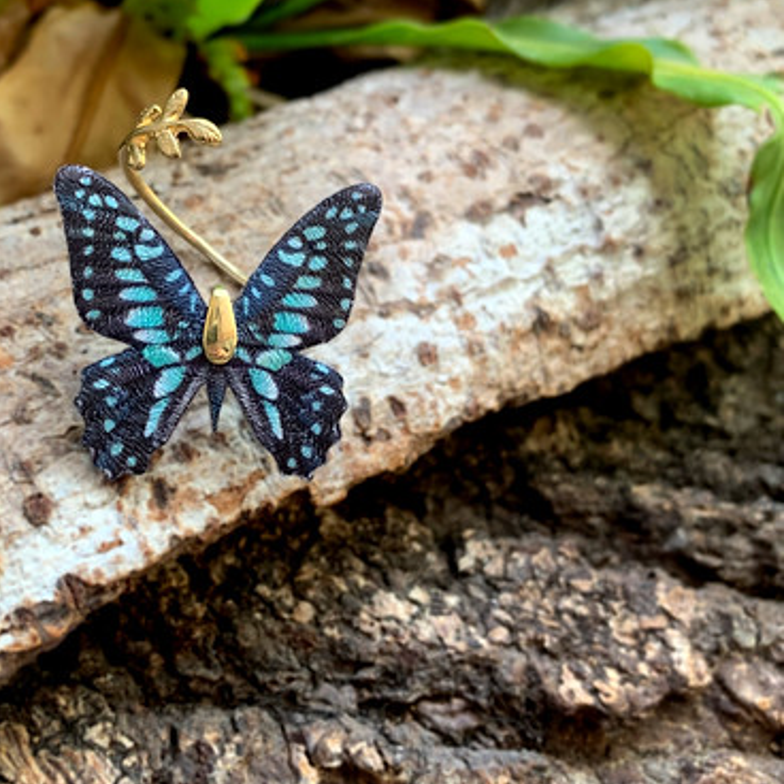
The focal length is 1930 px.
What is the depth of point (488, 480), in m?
0.291
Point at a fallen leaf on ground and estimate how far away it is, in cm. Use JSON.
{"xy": [56, 107], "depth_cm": 32.9}
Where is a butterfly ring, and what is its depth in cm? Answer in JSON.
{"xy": [209, 329], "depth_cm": 23.9}
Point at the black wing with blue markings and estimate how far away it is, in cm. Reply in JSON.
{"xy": [133, 318], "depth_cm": 24.2}
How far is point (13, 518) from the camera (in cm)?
24.4
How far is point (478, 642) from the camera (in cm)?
26.4
